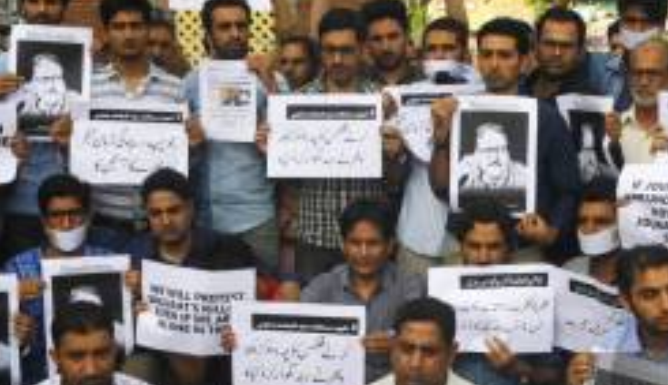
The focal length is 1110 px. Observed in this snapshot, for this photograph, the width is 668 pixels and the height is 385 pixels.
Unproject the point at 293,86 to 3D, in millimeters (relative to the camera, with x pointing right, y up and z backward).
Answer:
(-208, 558, -5977)

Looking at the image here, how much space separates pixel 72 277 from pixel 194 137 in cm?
97

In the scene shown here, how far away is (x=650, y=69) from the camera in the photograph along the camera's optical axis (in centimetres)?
524

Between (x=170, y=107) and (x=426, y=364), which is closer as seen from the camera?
(x=426, y=364)

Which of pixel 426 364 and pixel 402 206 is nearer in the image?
pixel 426 364

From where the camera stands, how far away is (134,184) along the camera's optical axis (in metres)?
5.66

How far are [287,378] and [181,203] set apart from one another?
98cm

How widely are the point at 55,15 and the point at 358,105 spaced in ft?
5.88

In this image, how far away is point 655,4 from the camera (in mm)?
5913

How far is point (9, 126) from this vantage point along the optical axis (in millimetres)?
5536

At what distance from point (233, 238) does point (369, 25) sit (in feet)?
4.29

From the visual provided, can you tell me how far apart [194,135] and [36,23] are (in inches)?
44.7

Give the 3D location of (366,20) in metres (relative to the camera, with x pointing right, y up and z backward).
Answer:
(0.18, 0.89, -5.84)

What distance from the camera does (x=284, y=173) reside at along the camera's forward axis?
5.52m

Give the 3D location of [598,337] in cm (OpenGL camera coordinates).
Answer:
(118, -64, -482)

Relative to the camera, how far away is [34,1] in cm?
600

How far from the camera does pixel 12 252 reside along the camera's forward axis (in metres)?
5.80

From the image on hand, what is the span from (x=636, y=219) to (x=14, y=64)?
3167 mm

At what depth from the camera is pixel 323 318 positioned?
192 inches

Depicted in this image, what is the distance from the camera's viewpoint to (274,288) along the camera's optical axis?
559 cm
